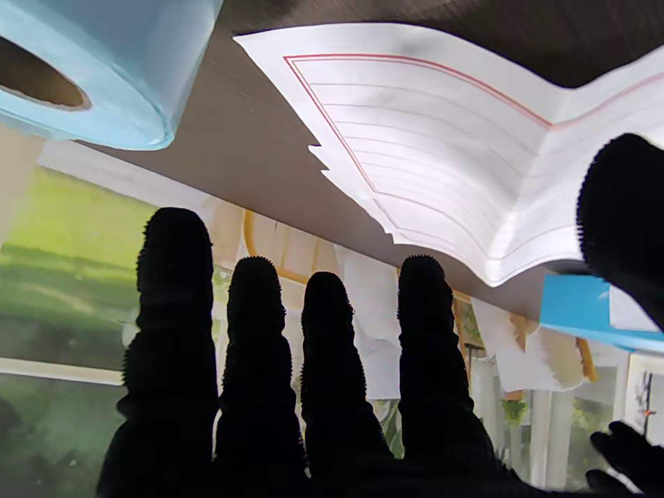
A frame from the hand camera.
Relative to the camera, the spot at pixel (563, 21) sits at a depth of 116 mm.
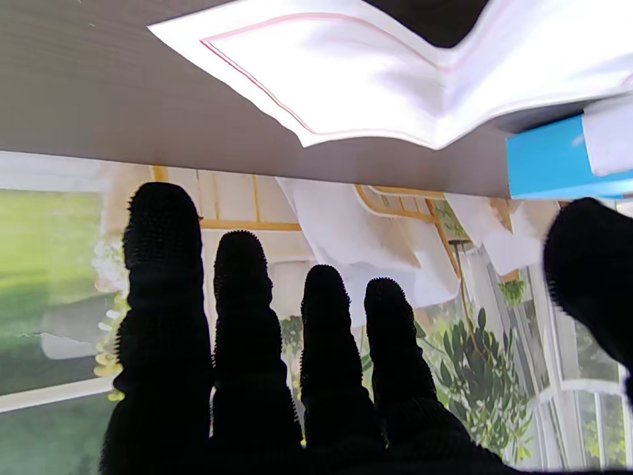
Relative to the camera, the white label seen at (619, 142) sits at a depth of 250 mm.
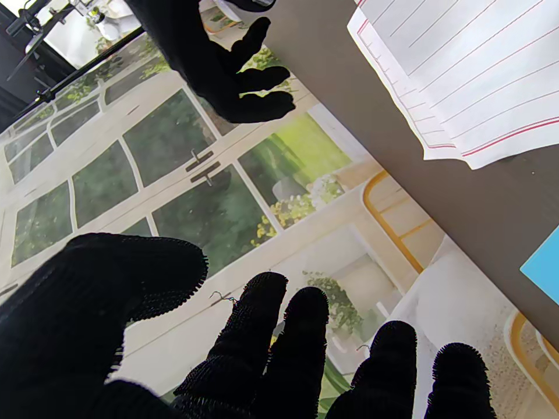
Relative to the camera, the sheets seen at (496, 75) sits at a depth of 216 mm.
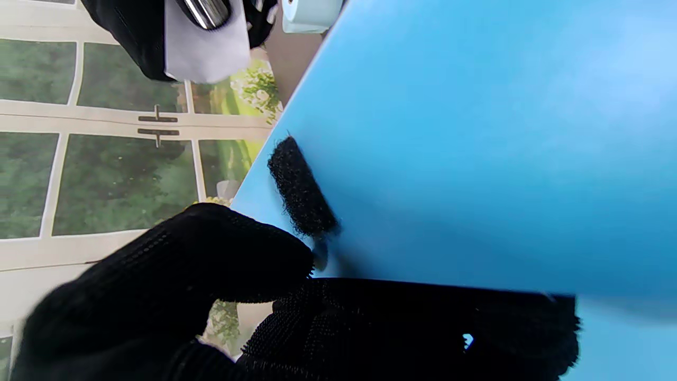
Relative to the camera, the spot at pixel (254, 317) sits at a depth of 462 mm.
